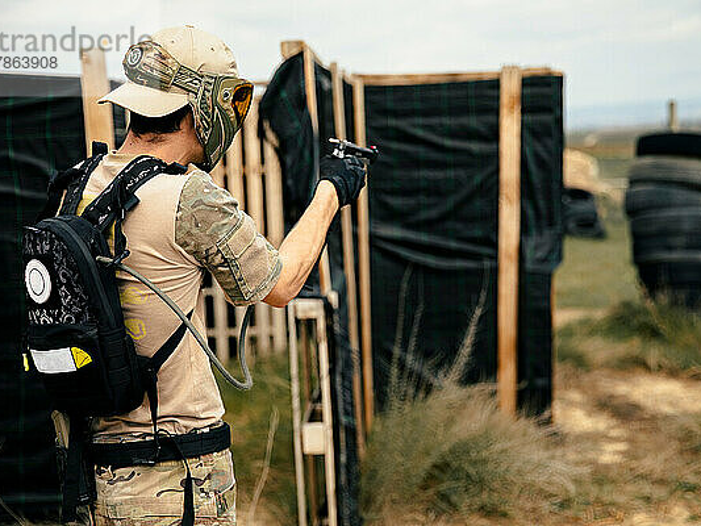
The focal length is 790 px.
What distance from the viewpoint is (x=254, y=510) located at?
3802 mm

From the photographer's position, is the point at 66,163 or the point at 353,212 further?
the point at 353,212

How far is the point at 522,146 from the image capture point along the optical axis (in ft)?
16.1

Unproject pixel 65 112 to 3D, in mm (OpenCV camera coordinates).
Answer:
(-1241, -655, 3429)

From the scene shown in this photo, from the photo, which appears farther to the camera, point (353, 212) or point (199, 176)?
point (353, 212)

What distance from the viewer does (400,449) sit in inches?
156

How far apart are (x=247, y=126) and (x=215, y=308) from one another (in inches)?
60.8

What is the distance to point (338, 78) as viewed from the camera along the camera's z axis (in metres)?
4.02

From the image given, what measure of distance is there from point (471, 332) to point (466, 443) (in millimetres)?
663

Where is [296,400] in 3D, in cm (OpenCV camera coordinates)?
(-21, 55, 313)

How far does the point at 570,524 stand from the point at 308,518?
1.36m

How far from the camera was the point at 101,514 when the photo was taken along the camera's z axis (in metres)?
1.91

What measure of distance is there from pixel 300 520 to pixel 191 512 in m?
1.43

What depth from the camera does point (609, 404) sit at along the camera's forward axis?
5.89m

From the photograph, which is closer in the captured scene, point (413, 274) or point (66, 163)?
point (66, 163)

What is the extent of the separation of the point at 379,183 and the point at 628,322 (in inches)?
136

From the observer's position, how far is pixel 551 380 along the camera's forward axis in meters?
5.05

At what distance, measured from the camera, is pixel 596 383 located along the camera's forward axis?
6.39m

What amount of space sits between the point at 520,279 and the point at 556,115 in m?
1.04

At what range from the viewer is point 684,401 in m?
5.86

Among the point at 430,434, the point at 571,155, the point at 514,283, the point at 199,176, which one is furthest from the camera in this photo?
the point at 571,155

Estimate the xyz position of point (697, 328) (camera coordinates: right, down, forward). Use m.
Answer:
(3.00, 0.56, 6.77)

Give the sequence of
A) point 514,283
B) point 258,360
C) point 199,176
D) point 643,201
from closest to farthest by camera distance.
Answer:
point 199,176 < point 514,283 < point 258,360 < point 643,201
